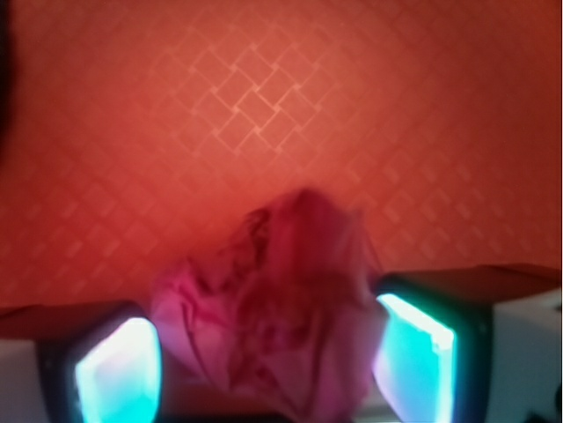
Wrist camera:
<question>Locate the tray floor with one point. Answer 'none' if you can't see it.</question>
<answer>x=264, y=115</answer>
